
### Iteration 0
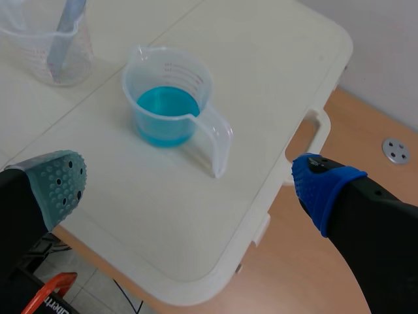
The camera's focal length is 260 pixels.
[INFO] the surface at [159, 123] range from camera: 10 inches.
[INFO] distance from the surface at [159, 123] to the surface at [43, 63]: 6 inches.
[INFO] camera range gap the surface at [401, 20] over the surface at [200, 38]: 5 inches.

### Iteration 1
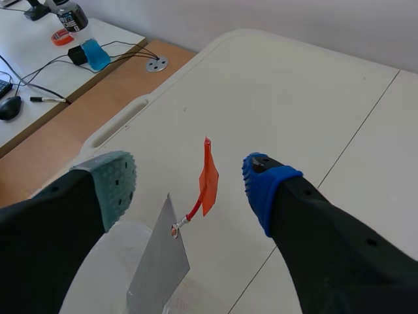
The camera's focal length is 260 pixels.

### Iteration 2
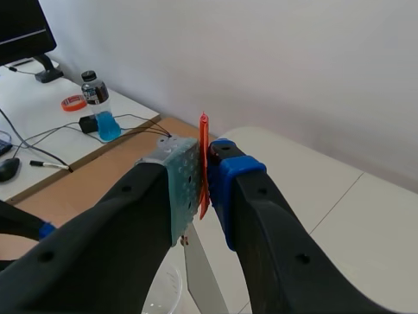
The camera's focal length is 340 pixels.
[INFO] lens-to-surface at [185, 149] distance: 5 inches.
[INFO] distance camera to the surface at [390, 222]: 18 inches.
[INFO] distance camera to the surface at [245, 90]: 34 inches.
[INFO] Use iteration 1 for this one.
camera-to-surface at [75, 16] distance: 28 inches.

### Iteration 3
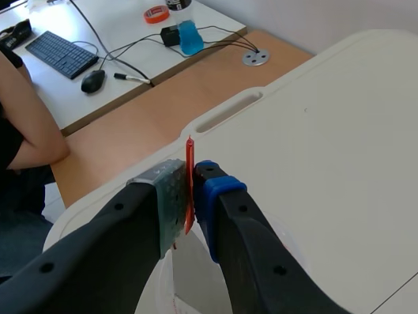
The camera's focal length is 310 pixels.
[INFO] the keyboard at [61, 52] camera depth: 43 inches.
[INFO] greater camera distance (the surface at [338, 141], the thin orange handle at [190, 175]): The surface at [338, 141].
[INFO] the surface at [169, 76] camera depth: 35 inches.
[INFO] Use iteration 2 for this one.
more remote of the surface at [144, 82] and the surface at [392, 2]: The surface at [144, 82].
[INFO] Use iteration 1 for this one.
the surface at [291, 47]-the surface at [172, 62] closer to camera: The surface at [291, 47].
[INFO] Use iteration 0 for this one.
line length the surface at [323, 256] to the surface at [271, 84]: 15 inches.
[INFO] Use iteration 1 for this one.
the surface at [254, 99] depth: 14 inches.
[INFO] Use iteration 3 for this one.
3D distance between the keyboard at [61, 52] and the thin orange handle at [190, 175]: 45 inches.
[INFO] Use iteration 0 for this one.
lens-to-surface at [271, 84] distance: 16 inches.
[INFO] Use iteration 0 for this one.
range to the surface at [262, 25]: 18 inches.
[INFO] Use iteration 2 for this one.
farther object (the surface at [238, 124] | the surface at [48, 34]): The surface at [48, 34].
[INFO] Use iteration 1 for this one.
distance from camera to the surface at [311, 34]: 20 inches.
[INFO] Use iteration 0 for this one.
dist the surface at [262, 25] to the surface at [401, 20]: 13 inches.
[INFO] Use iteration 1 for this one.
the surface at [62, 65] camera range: 35 inches.
